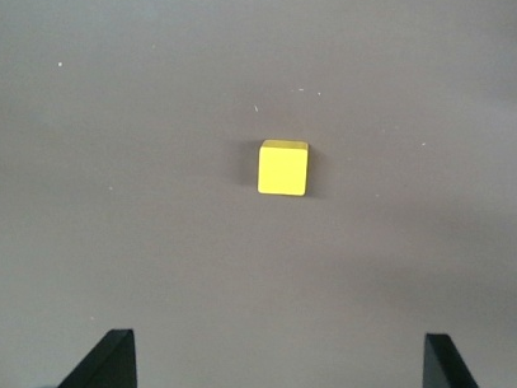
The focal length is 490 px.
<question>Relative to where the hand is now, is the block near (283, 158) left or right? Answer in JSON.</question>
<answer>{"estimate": "left"}</answer>
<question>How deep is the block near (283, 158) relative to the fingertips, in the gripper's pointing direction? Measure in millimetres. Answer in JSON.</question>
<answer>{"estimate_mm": 354}</answer>
